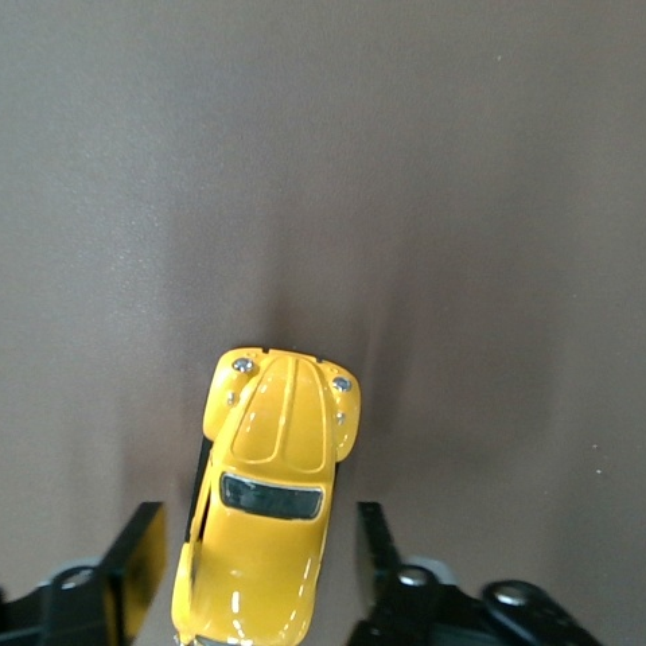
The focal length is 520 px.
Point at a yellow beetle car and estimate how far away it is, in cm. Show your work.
Position in the image: (283, 409)
Edges: (197, 490), (328, 513)
Apparent size = sqrt((328 - 197)^2 + (513 - 490)^2) = 133 px
Physical size ≈ 3.9 cm
Distance = focal length * physical size / apparent size = 520 * 3.9 / 133 = 15.2 cm
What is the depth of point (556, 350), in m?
0.179
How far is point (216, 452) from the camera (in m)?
0.152
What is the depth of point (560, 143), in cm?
17.0
